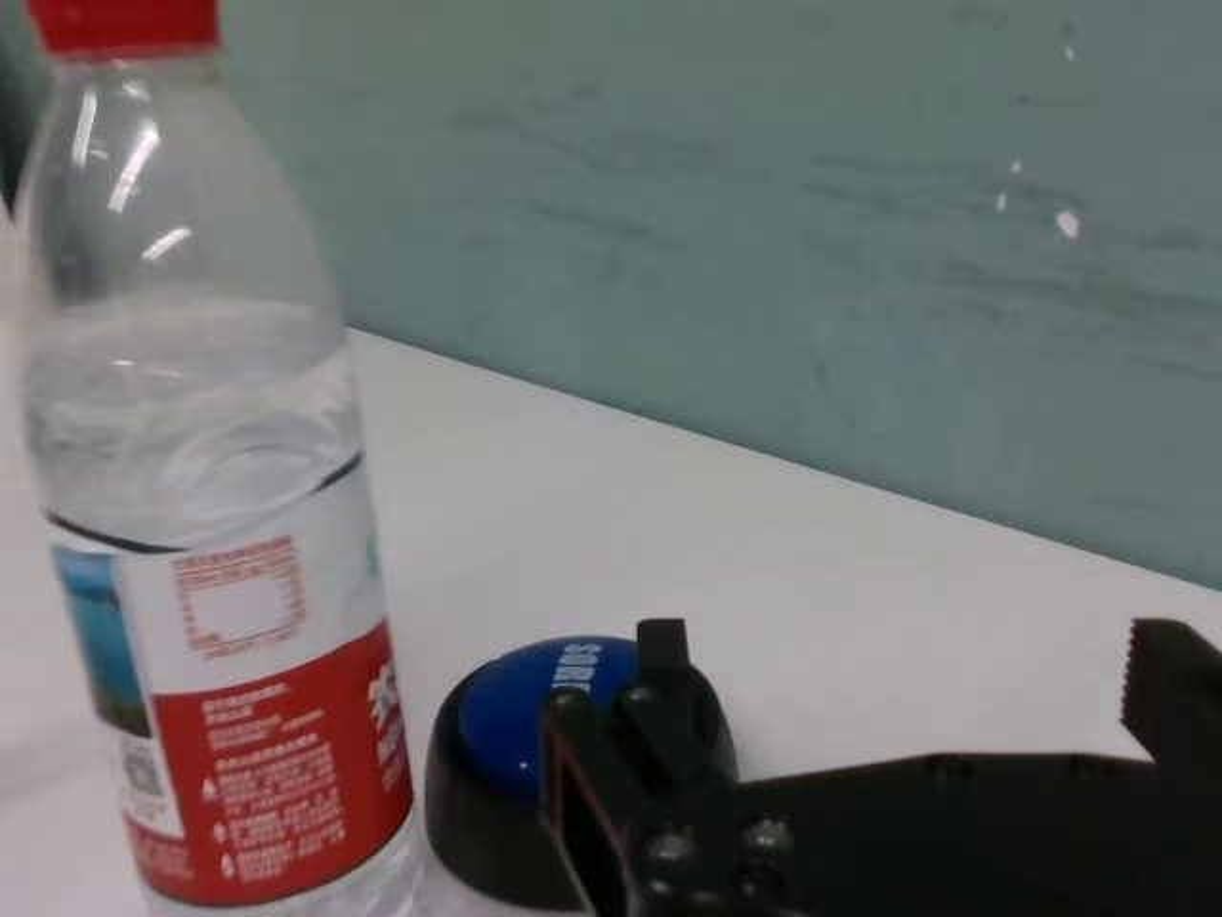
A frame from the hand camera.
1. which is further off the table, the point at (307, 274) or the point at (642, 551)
The point at (307, 274)
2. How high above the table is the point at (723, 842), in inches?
5.7 in
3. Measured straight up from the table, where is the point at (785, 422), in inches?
0.7 in
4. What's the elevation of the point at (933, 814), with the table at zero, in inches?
5.6 in
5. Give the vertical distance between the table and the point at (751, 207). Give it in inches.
4.6 in
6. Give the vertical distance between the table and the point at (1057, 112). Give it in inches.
6.4 in
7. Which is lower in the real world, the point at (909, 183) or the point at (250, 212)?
The point at (909, 183)
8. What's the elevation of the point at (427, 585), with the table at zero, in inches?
0.0 in
